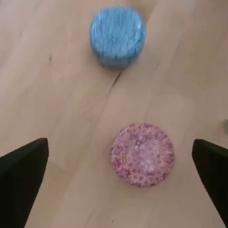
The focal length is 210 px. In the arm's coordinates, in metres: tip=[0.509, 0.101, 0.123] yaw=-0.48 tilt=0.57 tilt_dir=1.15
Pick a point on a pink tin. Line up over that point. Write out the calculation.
Pink tin: pixel (142, 154)
Where the gripper would land: (118, 153)
Offset right in the image ≈ 0.023 m
Offset up in the image ≈ -0.001 m
Image right, in the arm's axes = (cos(yaw), sin(yaw)) = (cos(-0.48), sin(-0.48)) = (0.887, -0.462)
Image up, in the arm's axes = (-sin(yaw), cos(yaw)) = (0.462, 0.887)
Move = offset right · image right + offset up · image up = 0.023 · (0.887, -0.462) + (-0.001) · (0.462, 0.887) = (0.020, -0.012) m
Goal = tip + move = (0.509, 0.101) + (0.020, -0.012) = (0.529, 0.089) m
Length of the move = √(0.020² + (-0.012)²) = 0.023 m
Lined up before the move (within 0.02 m)? 0.023 ≥ 0.02, so no
